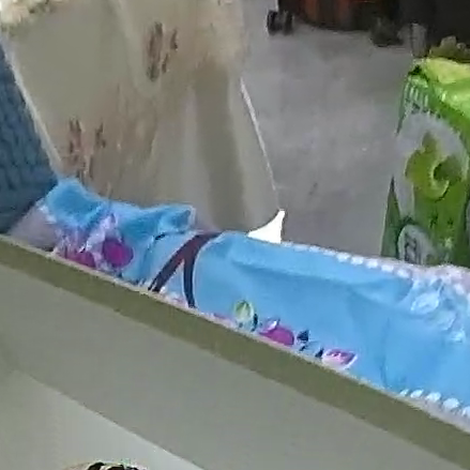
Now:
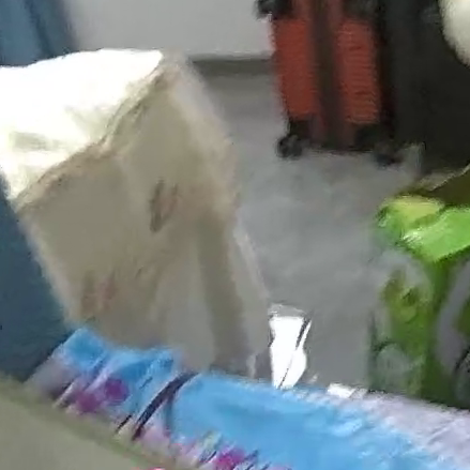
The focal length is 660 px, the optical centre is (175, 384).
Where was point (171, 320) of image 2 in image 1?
[164, 184]
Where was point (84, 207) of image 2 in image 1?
[70, 40]
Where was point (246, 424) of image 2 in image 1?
[289, 296]
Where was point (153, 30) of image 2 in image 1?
out of view
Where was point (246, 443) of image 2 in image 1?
[292, 320]
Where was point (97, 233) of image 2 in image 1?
[87, 72]
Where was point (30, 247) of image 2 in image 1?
[7, 70]
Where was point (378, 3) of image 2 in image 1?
out of view
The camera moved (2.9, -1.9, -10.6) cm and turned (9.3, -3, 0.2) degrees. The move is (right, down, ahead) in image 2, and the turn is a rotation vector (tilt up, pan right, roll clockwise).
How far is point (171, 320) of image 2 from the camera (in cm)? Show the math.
Match in image 1: (164, 184)
Lens distortion: too large to triangulate
Depth ≈ 74.2 cm
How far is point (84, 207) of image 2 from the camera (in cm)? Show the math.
Match in image 1: (70, 40)
Lens distortion: too large to triangulate
Depth ≈ 56.6 cm
